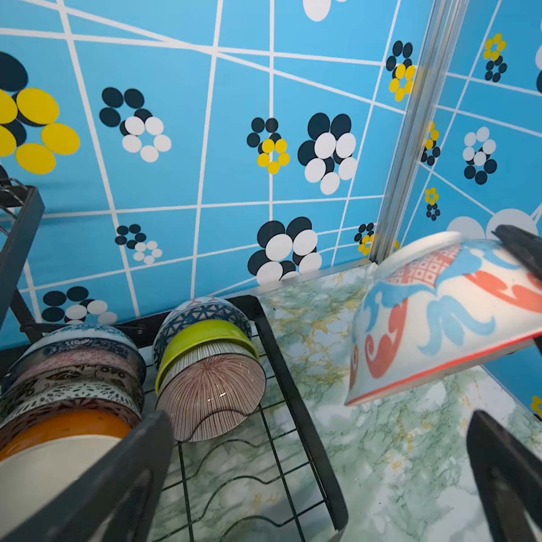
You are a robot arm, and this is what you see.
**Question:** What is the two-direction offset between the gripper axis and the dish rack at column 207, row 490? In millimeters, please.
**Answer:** Aligning the claw with the dish rack at column 207, row 490 in the gripper's frame takes 110 millimeters to the left and 256 millimeters down.

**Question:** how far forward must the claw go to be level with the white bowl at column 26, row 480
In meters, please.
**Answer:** 0.088 meters.

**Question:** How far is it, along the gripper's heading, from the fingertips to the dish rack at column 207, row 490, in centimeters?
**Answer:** Looks like 11.5 centimeters.

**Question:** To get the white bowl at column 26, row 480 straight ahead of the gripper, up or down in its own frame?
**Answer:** For pointing at the white bowl at column 26, row 480, the required vertical shift in the end effector's frame is down.

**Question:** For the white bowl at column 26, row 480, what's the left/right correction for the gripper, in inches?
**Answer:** Roughly 9.7 inches to the left.

